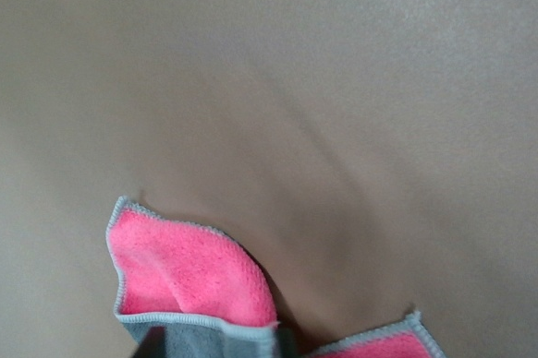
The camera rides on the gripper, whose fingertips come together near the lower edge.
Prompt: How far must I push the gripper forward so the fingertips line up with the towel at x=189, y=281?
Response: That'd be 41mm.

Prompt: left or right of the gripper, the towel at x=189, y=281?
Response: The answer is left.

